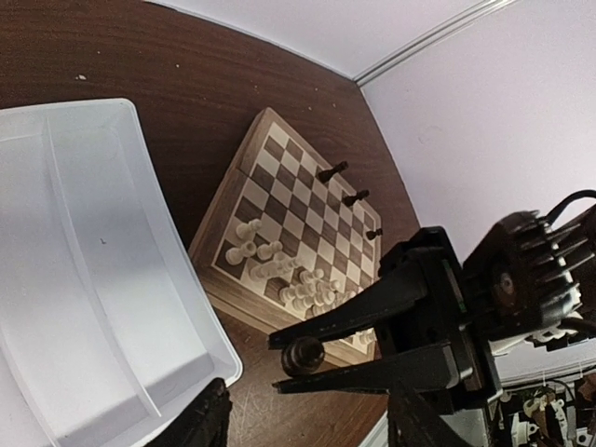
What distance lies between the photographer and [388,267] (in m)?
0.194

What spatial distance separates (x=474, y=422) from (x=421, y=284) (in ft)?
2.926

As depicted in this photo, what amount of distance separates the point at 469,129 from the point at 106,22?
823 mm

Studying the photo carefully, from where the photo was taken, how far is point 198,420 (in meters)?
0.066

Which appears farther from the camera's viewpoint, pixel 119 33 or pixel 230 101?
pixel 230 101

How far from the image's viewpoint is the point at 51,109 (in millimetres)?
185

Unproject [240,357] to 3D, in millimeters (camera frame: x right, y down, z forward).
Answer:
(-66, 125, 293)

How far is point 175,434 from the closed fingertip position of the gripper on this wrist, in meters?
0.047

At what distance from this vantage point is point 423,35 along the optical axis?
0.732 m

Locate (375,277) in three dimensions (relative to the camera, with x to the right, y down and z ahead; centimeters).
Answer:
(11.0, 7.1, 48.8)

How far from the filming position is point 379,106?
2.885ft

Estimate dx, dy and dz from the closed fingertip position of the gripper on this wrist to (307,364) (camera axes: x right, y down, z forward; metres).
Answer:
(-0.001, 0.001, 0.027)

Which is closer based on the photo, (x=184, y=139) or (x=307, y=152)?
(x=184, y=139)

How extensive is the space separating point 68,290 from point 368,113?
2.638 ft

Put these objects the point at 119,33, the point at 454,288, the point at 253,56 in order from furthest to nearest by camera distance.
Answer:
the point at 253,56 → the point at 119,33 → the point at 454,288

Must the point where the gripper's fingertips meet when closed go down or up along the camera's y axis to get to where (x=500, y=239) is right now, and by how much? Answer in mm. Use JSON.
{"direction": "up", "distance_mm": 51}

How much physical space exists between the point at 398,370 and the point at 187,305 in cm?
19.8

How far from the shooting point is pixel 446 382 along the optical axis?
121 mm

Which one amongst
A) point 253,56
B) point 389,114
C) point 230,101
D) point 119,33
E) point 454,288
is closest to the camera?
point 454,288

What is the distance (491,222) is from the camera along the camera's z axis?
0.727 metres

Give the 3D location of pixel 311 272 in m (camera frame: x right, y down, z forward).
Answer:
(0.006, 0.048, 0.375)

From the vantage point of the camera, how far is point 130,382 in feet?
0.667

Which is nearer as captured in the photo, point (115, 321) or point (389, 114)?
point (115, 321)

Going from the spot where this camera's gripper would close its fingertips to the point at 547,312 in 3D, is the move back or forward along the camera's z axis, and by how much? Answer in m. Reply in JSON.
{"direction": "back", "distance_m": 0.025}

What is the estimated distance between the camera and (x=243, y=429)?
0.857 feet

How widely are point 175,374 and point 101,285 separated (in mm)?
97

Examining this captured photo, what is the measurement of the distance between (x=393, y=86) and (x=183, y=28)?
652 millimetres
